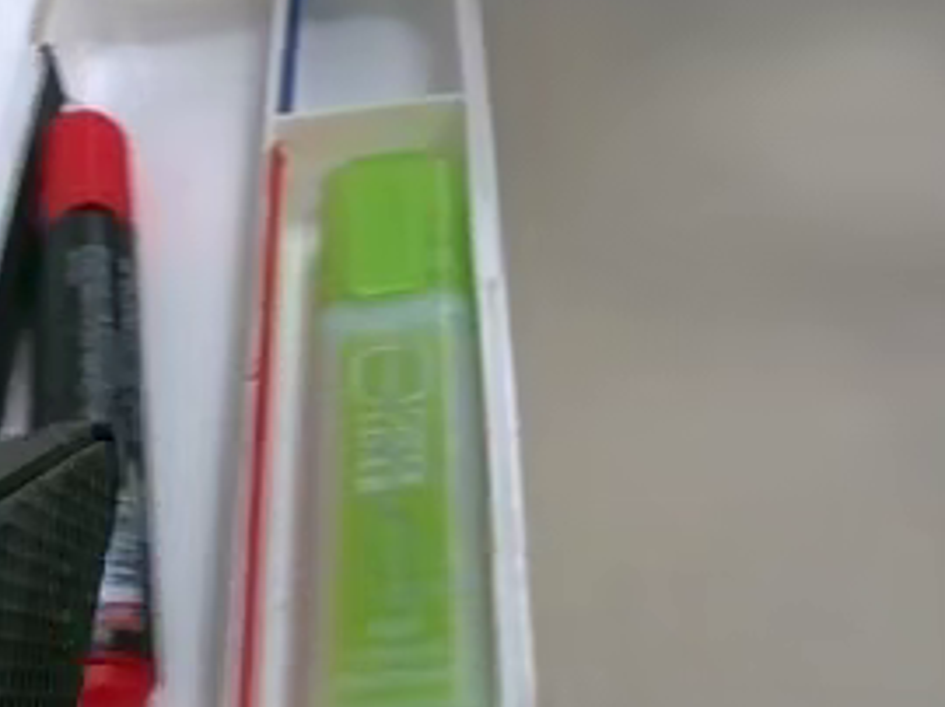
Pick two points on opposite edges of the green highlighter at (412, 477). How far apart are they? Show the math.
Physical size ~ 2.4 cm
Edges: (320, 477), (481, 477)
Size in pixels = 481 - 320 = 161 px
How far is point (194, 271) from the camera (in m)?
0.247
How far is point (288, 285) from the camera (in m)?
0.240
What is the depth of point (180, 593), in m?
0.208
